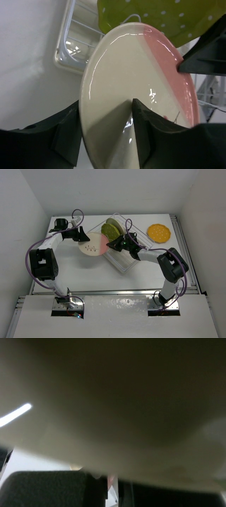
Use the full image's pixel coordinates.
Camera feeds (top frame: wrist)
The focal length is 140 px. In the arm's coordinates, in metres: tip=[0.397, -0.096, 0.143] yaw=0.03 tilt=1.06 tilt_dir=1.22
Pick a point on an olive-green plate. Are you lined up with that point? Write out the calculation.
Olive-green plate: pixel (159, 17)
Where the gripper would land, going straight down: (108, 96)
Gap right in the image ~ 0.106 m
Gap up in the image ~ 0.125 m
Image right, in the arm's axes = (cos(yaw), sin(yaw)) = (cos(0.03), sin(0.03)) = (1.000, 0.030)
Image up, in the arm's axes = (-sin(yaw), cos(yaw)) = (-0.030, 1.000)
Move = gap right * image right + gap up * image up = 0.106 * (1.000, 0.030) + 0.125 * (-0.030, 1.000) = (0.102, 0.128) m
Target = tip + move = (0.397, -0.096) + (0.102, 0.128) = (0.499, 0.032) m
Distance to move = sqrt(0.102**2 + 0.128**2) = 0.164 m
Lined up (within 0.02 m)? 0.164 >= 0.02, so no
